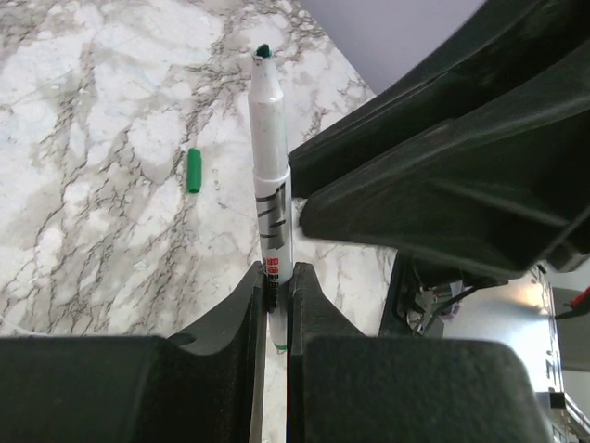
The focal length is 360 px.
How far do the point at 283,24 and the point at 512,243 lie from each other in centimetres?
50.6

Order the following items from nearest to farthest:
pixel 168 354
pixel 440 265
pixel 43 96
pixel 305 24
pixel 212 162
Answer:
pixel 168 354
pixel 43 96
pixel 212 162
pixel 440 265
pixel 305 24

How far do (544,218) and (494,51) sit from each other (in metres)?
0.051

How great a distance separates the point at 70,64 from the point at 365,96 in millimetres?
443

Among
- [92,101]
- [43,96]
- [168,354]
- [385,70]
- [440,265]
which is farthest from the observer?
[385,70]

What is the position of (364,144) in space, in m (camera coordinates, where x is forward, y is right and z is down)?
(0.108, 0.021, -0.023)

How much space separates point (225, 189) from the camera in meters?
0.363

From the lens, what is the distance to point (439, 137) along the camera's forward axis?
91 mm

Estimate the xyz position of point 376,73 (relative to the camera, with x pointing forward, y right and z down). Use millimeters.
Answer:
(647, 145, -263)

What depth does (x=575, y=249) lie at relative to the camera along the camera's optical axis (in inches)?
4.54

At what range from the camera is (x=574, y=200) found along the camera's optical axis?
0.339ft

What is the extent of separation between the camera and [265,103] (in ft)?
0.255

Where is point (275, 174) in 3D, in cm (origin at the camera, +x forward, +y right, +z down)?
(9.2, -0.5, -1.2)

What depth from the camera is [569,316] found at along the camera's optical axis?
871 mm

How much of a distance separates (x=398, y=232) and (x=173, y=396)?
8.7 cm

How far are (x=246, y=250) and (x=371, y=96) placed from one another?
40.7 cm

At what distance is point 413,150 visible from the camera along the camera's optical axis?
92 mm

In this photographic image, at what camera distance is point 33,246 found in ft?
0.801

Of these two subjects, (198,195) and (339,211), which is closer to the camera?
(339,211)

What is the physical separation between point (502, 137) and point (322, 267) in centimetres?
33.2

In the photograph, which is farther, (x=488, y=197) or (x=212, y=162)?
(x=212, y=162)

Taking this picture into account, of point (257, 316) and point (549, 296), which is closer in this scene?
point (257, 316)

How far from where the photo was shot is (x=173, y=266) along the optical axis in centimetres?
30.3
